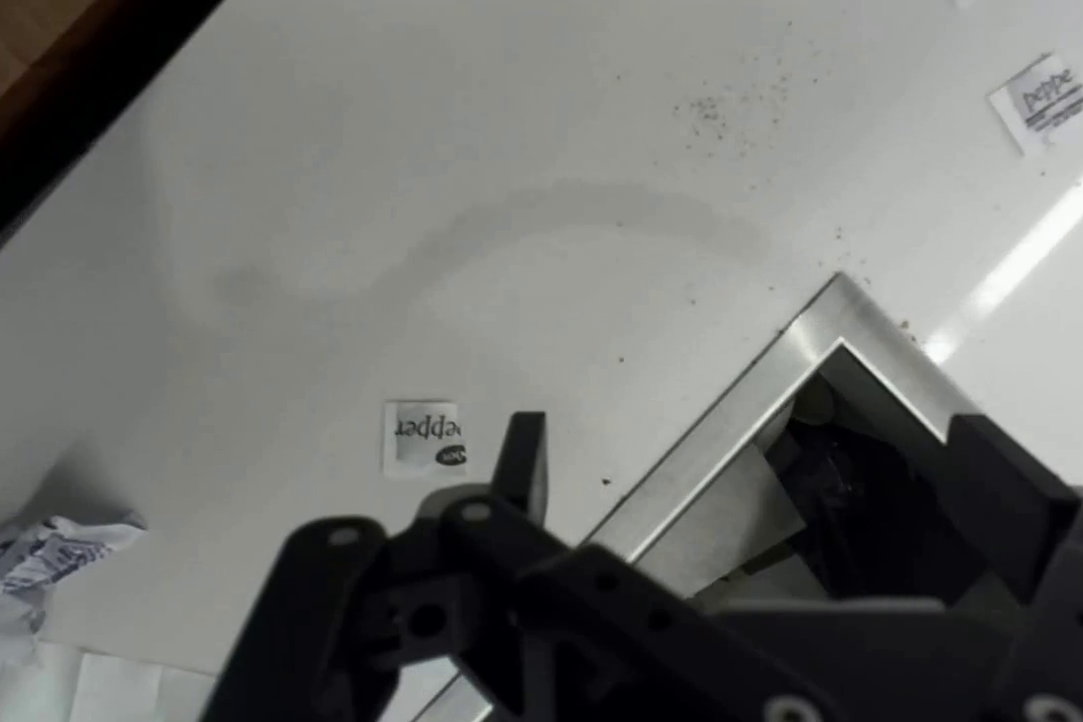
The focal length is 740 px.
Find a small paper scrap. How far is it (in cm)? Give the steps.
Pixel: (1038, 101)
Opposite edges: (1008, 127), (1078, 79)
Apparent size = sqrt((1078 - 1008)^2 + (127 - 79)^2) = 85 px
Actual size: about 2.9 cm
Distance from the camera = focal length * actual size / apparent size = 740 * 2.9 / 85 = 25.2 cm
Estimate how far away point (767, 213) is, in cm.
24.8
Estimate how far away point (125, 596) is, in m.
0.246
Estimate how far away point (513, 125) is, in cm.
23.9
